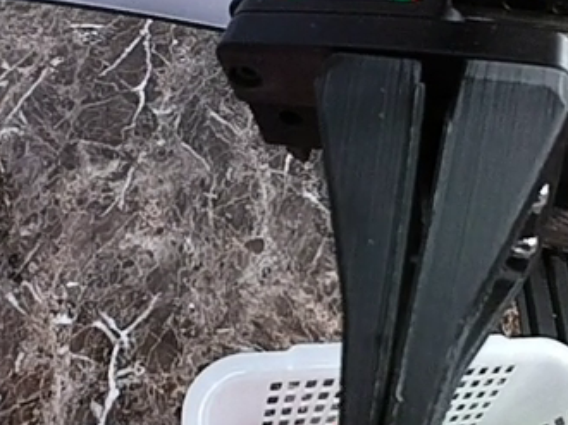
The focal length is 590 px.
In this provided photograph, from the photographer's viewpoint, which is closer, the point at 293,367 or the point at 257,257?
the point at 293,367

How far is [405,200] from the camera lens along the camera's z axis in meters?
0.095

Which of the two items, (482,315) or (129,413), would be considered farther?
(129,413)

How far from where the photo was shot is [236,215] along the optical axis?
51.0 cm

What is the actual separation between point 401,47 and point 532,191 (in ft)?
0.114

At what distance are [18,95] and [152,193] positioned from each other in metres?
0.190

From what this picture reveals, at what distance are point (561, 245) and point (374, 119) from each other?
7.3 centimetres

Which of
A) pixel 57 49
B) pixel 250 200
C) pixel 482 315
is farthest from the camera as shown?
pixel 57 49

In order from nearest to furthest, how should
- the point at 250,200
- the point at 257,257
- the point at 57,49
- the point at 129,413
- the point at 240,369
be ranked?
the point at 240,369, the point at 129,413, the point at 257,257, the point at 250,200, the point at 57,49

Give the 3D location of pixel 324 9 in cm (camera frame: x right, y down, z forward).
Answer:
(0.7, -4.0, 11.2)

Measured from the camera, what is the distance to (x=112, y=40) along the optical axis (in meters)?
0.627

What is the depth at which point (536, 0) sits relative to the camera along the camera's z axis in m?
0.104

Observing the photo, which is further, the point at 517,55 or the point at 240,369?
the point at 240,369

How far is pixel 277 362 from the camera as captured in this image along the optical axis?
0.317 metres

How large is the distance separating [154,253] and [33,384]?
0.472 ft

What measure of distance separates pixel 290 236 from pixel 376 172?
1.341ft

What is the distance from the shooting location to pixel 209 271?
47.0 cm

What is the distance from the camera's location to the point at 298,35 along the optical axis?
110 mm

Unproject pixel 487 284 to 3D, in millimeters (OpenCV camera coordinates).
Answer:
(34, 12, 93)

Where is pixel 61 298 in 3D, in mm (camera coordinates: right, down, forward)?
(-172, 65, 430)

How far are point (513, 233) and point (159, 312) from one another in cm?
38.0

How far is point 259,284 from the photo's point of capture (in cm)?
47.1

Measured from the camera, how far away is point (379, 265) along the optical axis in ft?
0.311
